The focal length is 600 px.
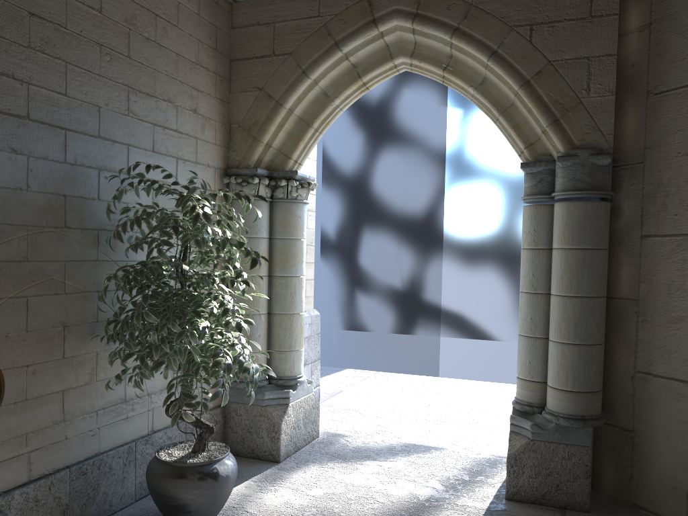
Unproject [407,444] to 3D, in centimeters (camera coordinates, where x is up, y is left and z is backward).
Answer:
(-105, -42, -392)

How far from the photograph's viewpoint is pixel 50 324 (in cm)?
241

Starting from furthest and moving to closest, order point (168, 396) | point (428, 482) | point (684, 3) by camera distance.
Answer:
point (428, 482) > point (684, 3) > point (168, 396)

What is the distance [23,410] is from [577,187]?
2.61 m

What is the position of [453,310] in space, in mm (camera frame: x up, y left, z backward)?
(-205, -924, -5005)

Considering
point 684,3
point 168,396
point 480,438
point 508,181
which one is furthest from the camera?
point 508,181

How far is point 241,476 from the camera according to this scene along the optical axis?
10.8ft

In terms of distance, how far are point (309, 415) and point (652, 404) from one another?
2.00 m

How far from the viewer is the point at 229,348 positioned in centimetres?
250

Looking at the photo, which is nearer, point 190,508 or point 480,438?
point 190,508

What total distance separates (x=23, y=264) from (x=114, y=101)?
0.88 meters

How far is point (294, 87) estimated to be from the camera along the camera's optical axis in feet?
11.2

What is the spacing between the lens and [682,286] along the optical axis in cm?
273

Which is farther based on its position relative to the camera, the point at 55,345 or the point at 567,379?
the point at 567,379

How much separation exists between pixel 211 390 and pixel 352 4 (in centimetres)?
234

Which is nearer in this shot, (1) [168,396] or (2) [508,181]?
(1) [168,396]

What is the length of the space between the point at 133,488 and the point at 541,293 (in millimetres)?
2283

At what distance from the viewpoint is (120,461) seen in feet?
9.18

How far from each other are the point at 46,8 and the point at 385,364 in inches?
313

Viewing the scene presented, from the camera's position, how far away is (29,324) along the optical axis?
232cm

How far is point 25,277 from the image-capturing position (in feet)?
7.54

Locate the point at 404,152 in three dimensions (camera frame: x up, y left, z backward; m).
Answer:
(1.15, -0.52, -5.11)

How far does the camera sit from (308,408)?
12.6ft
